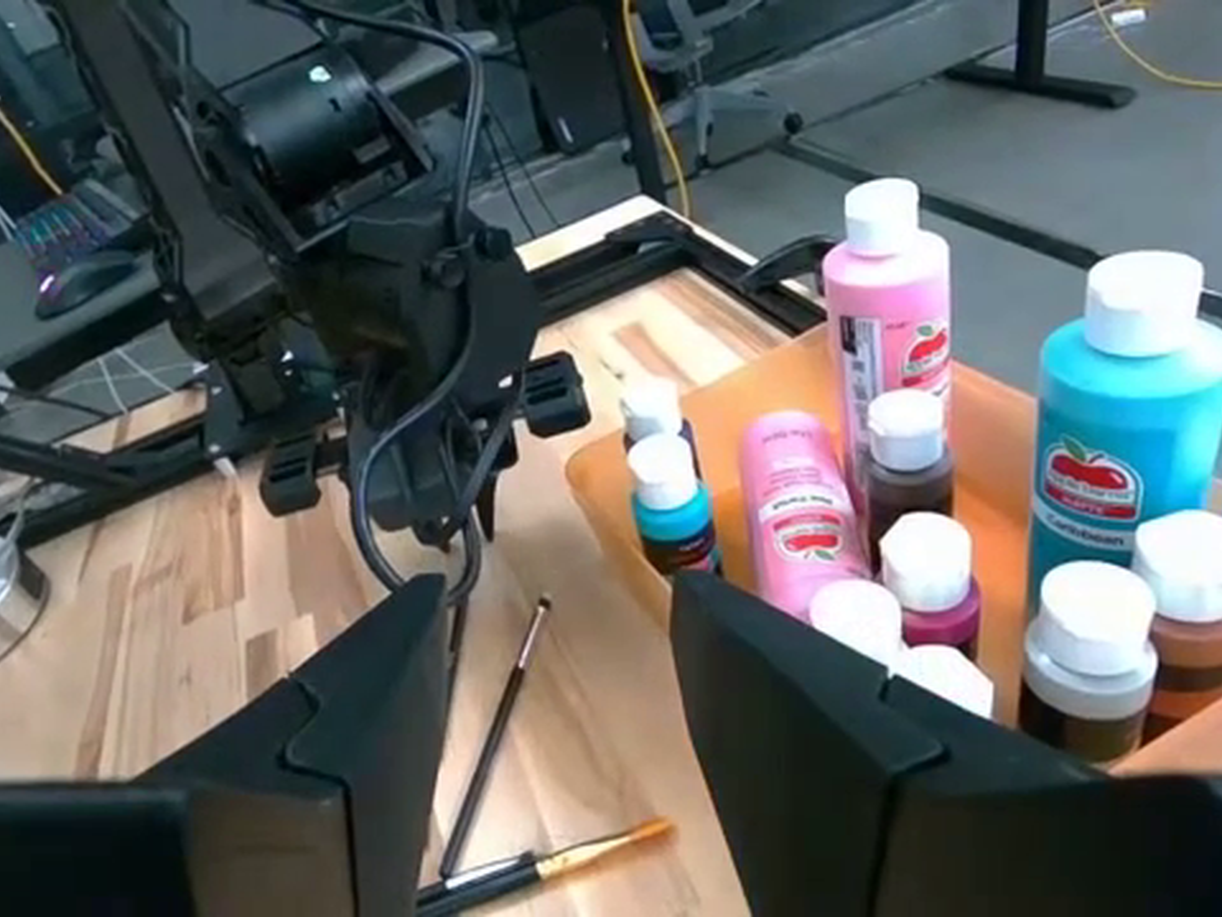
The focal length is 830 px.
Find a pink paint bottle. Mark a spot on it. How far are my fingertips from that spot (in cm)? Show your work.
Where the fingertips would meet: at (574, 597), depth ≈ 10.9 cm
Pink paint bottle: at (798, 505), depth ≈ 37.2 cm
Ahead = object depth - fingertip depth = 37.2 - 10.9 = 26.3 cm
Right of the fingertips ≈ 12.6 cm
Down from the fingertips ≈ 0.4 cm
Total distance = sqrt(ahead^2 + right^2 + down^2) = sqrt(26.3^2 + 12.6^2 + 0.4^2) = 29.2 cm
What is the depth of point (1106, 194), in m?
2.060
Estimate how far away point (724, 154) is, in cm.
299.1
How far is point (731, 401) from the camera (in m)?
0.440
